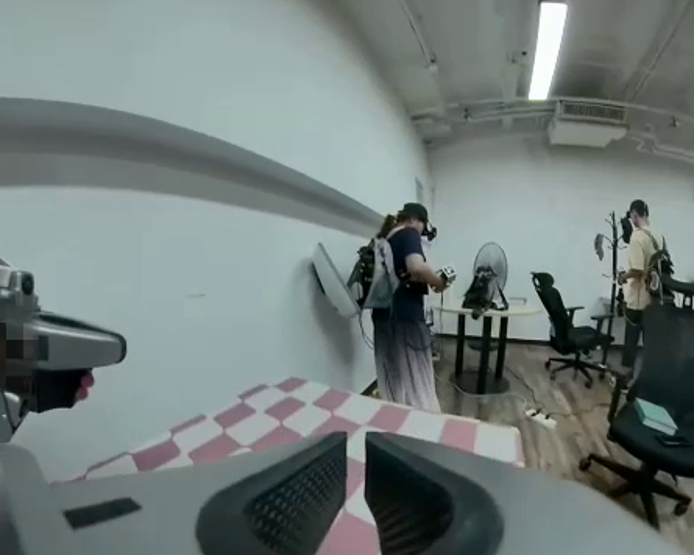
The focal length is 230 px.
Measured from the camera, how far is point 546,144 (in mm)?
2558

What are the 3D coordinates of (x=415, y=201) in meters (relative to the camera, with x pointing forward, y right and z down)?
(2.710, 0.796, -0.907)

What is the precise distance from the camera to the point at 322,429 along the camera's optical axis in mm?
381

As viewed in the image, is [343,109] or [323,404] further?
[343,109]

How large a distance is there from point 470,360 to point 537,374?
75.6 centimetres

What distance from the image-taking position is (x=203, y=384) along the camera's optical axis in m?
0.72

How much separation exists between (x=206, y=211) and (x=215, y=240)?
0.11 meters

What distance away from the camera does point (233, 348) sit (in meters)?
0.85

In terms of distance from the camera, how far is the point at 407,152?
2.53 m

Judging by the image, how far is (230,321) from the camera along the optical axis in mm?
857

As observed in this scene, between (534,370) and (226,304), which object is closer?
(226,304)

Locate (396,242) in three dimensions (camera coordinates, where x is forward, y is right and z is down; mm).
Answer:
(1256, 265, -192)

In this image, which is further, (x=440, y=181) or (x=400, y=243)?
(x=440, y=181)

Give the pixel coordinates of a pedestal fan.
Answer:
[488, 268]

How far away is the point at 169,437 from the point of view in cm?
32.4

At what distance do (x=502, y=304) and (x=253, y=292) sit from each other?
5.587 feet

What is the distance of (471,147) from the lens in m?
3.12

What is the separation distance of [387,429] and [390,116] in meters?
2.57
